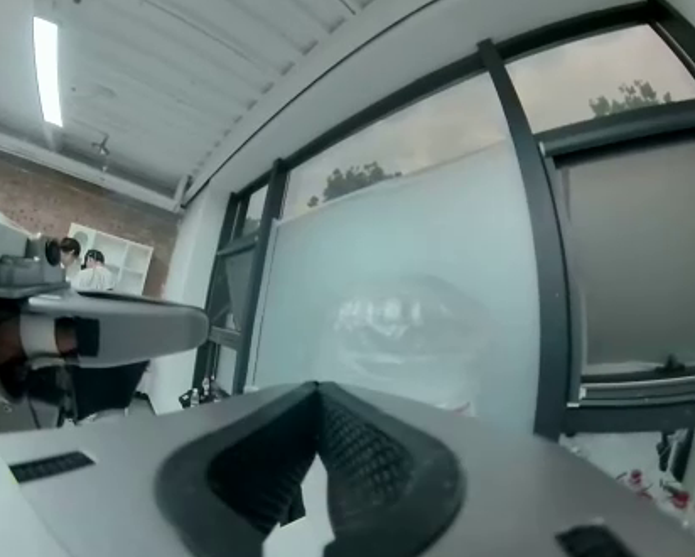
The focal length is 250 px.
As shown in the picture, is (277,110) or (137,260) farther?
(137,260)

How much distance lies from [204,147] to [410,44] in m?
2.219

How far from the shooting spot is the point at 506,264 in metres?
0.809

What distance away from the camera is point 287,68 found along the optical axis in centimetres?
139.5

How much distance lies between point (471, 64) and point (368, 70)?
558 mm

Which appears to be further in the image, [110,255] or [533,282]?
[110,255]

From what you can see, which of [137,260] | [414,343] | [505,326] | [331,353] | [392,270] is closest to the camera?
[414,343]

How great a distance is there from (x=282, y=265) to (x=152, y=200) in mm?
2371

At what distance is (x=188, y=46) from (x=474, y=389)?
2.238 meters

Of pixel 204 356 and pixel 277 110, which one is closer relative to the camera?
pixel 277 110

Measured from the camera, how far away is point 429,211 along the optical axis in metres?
1.054

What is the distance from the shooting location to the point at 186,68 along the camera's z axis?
4.200ft

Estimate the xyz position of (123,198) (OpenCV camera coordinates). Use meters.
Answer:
(-2.843, -0.985, 2.443)

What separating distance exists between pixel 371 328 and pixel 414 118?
4.391ft

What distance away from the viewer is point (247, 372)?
1.666 metres

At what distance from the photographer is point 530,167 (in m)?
0.723

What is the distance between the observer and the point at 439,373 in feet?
1.006

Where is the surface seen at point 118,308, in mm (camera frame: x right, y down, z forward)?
(-115, 17, 100)

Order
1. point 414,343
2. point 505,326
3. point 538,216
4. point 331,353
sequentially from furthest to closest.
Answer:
point 505,326
point 538,216
point 331,353
point 414,343

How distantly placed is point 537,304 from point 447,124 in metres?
0.910

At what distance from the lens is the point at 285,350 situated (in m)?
1.505

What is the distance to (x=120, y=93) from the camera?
134.8 cm

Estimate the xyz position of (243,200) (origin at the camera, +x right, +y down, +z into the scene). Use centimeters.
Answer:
(-112.1, -84.7, 252.9)
